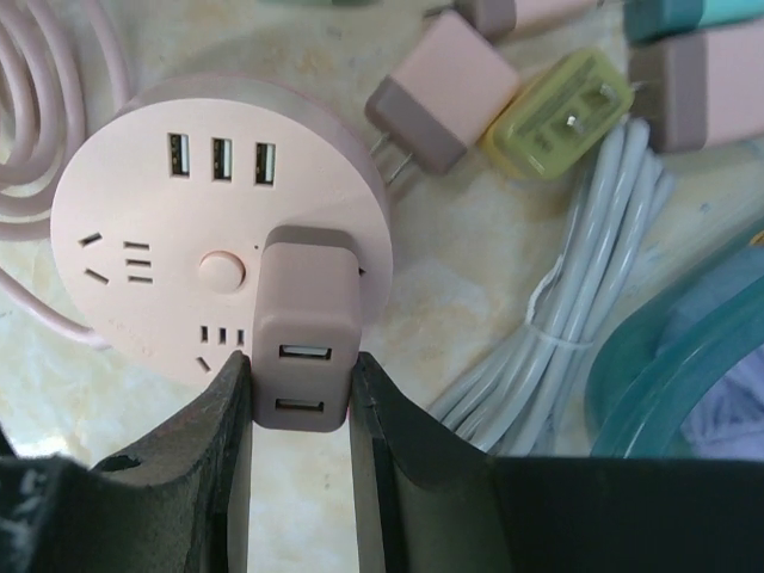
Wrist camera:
the yellow plug how wide
Answer in inches. A rough figure will do. Number only.
1

